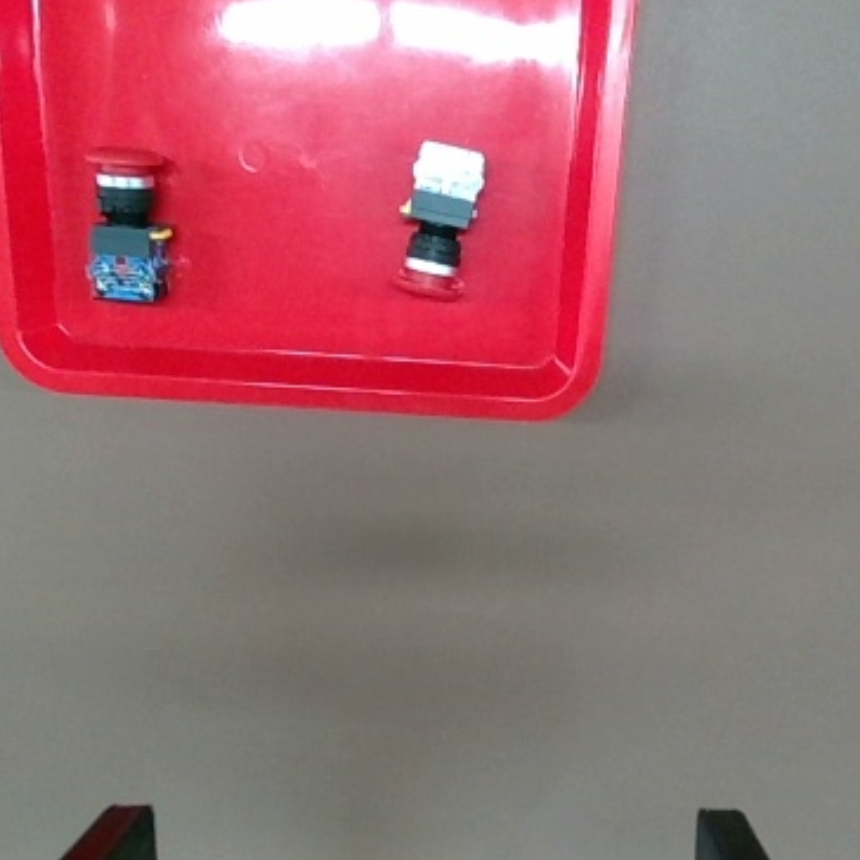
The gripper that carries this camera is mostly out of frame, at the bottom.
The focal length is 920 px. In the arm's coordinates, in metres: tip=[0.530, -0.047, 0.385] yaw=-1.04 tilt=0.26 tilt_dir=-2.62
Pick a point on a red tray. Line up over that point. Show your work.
Red tray: pixel (282, 48)
Going straight down, the gripper lands at: (468, 359)
Offset right in the image ≈ -0.094 m
Offset up in the image ≈ 0.168 m
Image right, in the arm's axes = (cos(yaw), sin(yaw)) = (cos(-1.04), sin(-1.04)) = (0.506, -0.862)
Image up, in the arm's axes = (-sin(yaw), cos(yaw)) = (0.862, 0.506)
Move = offset right × image right + offset up × image up = -0.094 × (0.506, -0.862) + 0.168 × (0.862, 0.506) = (0.097, 0.166) m
New position = tip + move = (0.530, -0.047) + (0.097, 0.166) = (0.627, 0.119) m
Distance to move = √(0.097² + 0.166²) = 0.192 m
Lined up before moving (within 0.02 m)? 0.192 ≥ 0.02, so no
